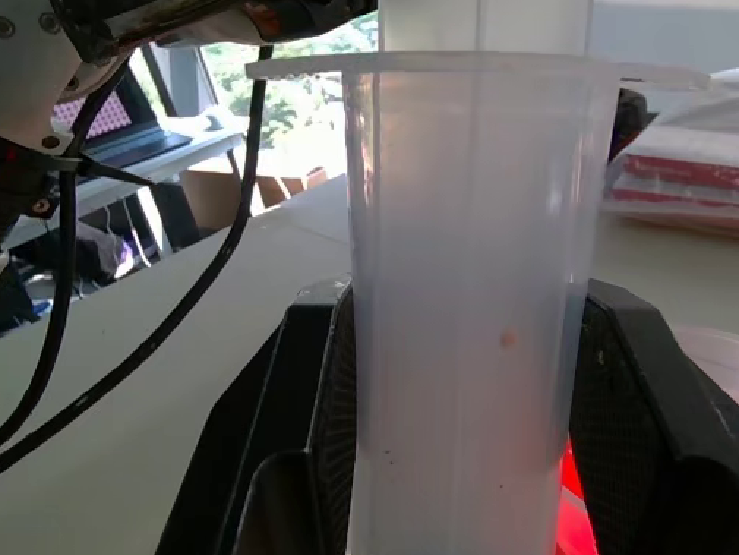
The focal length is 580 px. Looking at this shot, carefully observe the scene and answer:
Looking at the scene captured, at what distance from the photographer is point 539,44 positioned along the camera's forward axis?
2.88 inches

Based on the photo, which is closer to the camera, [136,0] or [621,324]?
[621,324]

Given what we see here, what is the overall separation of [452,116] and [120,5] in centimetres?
6.6

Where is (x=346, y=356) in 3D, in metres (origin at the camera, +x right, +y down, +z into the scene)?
(-0.003, 0.011, 0.079)

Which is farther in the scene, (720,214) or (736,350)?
(720,214)

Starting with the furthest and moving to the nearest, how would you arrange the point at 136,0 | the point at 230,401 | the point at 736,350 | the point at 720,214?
1. the point at 720,214
2. the point at 736,350
3. the point at 136,0
4. the point at 230,401

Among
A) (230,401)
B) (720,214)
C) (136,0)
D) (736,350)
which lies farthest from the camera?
(720,214)

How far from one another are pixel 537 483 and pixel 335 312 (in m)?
0.040

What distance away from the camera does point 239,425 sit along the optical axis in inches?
2.54

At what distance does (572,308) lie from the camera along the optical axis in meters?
0.078

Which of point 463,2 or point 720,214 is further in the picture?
point 720,214

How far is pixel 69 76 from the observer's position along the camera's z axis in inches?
7.01

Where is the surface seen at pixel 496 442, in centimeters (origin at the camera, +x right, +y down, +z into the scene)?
(1.8, 2.3, 8.1)

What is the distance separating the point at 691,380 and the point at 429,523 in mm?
45

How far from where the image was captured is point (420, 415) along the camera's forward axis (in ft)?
0.267

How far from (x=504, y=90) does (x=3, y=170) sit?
178 mm

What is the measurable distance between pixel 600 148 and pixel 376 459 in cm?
5.4

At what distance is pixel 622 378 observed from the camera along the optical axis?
6.8cm

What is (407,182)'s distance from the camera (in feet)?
0.247

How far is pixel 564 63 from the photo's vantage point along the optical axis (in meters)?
0.067

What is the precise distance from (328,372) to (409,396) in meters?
0.017

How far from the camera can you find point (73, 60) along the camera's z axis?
178mm

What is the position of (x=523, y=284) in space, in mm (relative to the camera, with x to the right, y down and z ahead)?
(20, 1, 75)
